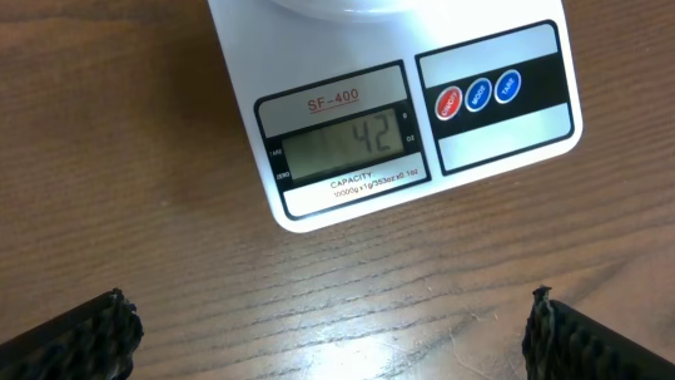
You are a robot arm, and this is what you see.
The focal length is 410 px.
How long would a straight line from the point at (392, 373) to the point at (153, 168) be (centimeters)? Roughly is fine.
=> 15 cm
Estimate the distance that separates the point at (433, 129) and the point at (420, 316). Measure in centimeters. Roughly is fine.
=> 9 cm
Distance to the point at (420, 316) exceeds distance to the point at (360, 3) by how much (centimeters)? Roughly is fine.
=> 4 cm
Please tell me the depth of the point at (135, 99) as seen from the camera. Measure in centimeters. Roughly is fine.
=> 18 cm
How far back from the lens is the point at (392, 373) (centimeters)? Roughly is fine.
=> 20 cm
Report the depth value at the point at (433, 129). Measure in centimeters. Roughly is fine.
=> 18 cm
